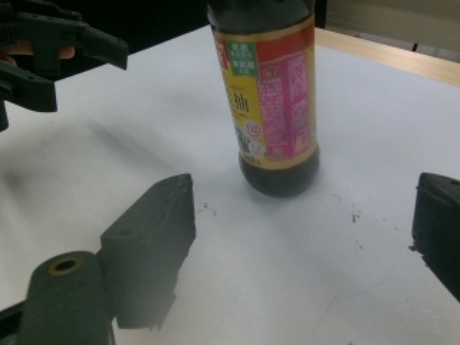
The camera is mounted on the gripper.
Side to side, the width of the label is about 5.4 centimetres.
